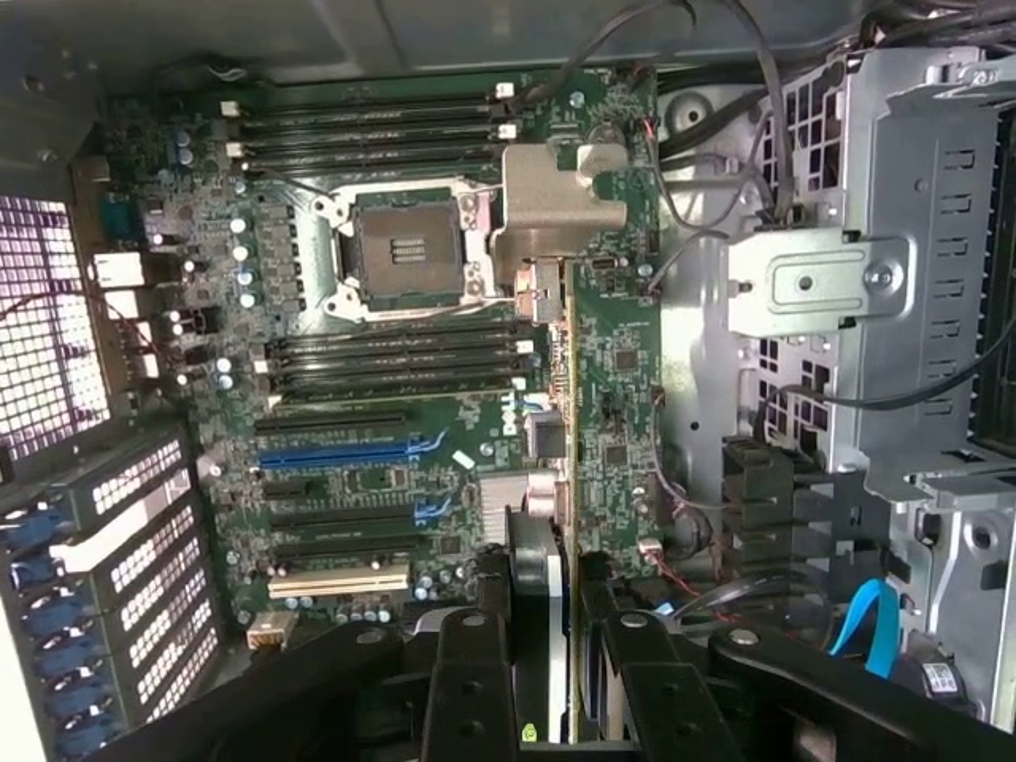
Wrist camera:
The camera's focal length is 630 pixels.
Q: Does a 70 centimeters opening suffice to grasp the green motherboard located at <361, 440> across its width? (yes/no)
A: yes
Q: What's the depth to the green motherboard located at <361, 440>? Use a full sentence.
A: Looking through the camera, the green motherboard located at <361, 440> is about 378 millimeters away.
